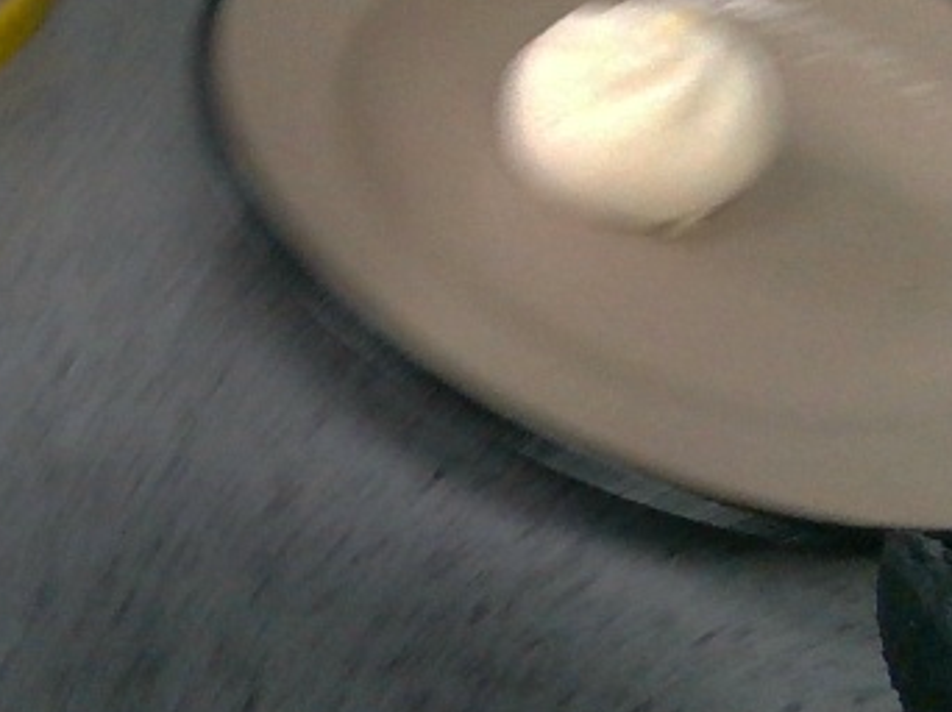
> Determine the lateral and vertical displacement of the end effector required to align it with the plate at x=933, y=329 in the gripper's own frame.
right 4.7 in, down 1.8 in
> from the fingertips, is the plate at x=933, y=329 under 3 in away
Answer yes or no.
no
